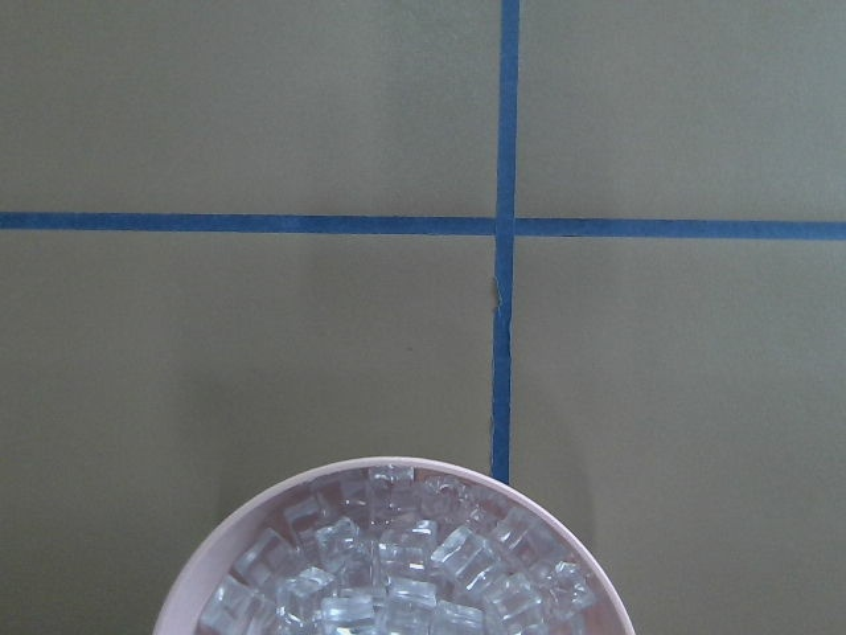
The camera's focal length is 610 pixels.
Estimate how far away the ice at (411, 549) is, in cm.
28.3
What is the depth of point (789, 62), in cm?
33.7
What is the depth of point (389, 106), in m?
0.344
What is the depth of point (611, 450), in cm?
33.6
